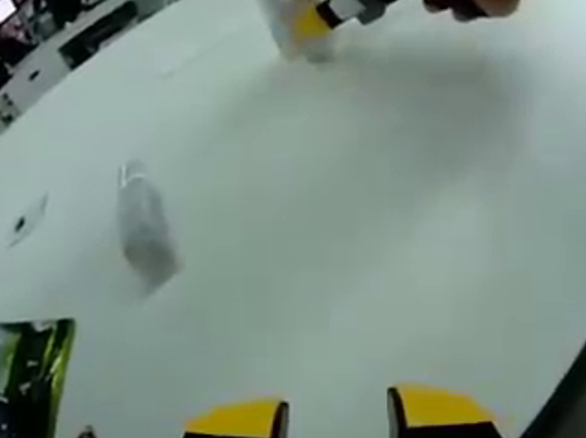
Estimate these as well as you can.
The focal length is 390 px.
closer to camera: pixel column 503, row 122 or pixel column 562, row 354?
That would be pixel column 562, row 354.
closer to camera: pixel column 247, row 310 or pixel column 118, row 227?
That would be pixel column 247, row 310.
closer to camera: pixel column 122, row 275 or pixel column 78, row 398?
That would be pixel column 78, row 398.
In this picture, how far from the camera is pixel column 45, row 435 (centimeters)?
It's roughly 20.4 centimeters from the lens.
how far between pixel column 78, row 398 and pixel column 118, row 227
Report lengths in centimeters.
Just about 15.7 centimeters.
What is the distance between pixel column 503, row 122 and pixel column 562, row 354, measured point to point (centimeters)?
About 17.1 centimeters.
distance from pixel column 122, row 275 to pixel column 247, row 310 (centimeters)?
Best guess: 12.0 centimeters.
